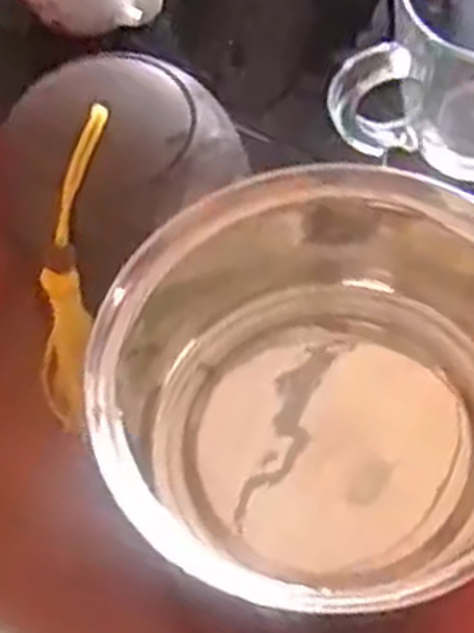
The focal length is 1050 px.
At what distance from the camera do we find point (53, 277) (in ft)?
1.387

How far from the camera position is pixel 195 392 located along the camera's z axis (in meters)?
0.424

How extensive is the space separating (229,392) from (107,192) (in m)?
0.132

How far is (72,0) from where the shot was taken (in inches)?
22.09

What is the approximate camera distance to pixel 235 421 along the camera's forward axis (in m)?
0.505

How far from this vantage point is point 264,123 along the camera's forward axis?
0.689 m

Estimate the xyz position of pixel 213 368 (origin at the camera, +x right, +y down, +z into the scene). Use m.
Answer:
(-0.009, 0.021, 0.426)

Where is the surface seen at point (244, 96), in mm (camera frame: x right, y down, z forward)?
(6, -139, 699)

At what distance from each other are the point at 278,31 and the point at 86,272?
321 mm

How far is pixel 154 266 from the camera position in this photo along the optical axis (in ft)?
1.258

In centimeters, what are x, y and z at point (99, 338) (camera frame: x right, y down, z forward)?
(-4.7, 0.8, 37.0)

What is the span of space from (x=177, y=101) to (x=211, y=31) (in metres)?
0.264

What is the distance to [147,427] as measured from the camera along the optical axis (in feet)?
1.346

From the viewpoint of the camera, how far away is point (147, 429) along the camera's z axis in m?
0.410

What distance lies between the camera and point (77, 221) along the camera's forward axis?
0.416 metres
